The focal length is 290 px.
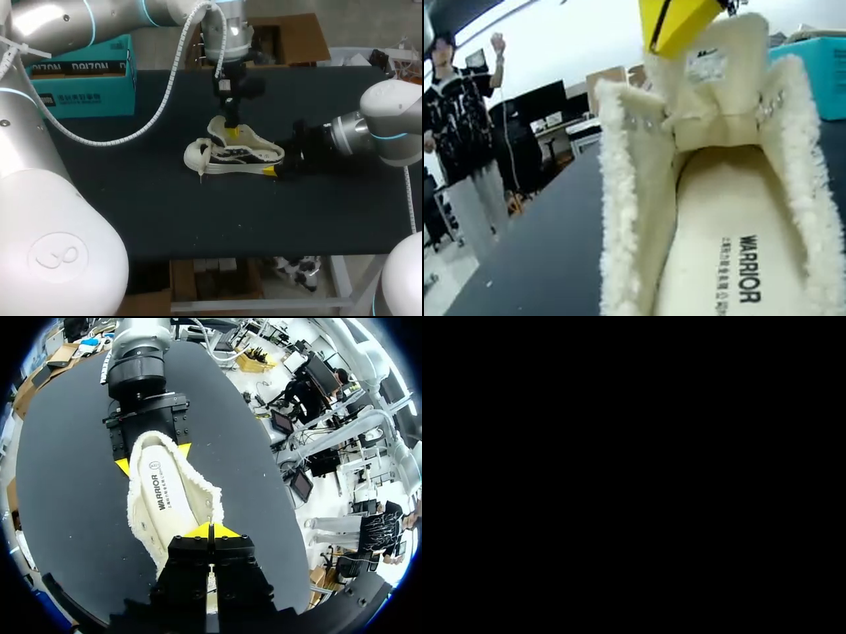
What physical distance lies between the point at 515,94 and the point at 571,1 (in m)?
1.276

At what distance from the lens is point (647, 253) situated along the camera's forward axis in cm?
10.3

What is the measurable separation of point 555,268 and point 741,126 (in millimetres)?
165

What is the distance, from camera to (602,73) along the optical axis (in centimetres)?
184.1

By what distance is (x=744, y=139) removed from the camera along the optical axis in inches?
6.68

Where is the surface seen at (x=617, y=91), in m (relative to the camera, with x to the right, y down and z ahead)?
(-0.009, -0.029, 0.126)

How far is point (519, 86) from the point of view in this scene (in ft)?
11.212

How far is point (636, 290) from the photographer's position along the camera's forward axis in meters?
0.080

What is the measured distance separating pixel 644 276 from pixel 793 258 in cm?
5.8

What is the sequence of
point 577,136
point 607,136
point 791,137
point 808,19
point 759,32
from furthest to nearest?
point 808,19 → point 577,136 → point 759,32 → point 607,136 → point 791,137

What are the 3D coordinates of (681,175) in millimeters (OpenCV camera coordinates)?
(29, 11, 175)

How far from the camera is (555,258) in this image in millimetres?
217

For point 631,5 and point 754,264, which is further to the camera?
point 631,5

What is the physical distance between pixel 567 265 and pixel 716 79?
161 millimetres

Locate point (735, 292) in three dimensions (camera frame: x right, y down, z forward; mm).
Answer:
(34, 47, 88)

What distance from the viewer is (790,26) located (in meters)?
2.932

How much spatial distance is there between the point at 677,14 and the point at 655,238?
0.337ft

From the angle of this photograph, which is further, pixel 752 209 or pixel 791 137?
pixel 752 209

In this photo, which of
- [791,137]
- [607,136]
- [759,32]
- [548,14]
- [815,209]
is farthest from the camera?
[548,14]

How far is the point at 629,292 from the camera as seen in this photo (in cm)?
7.8

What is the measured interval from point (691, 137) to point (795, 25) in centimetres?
368.2

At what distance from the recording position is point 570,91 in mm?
3288

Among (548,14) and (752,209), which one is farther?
(548,14)
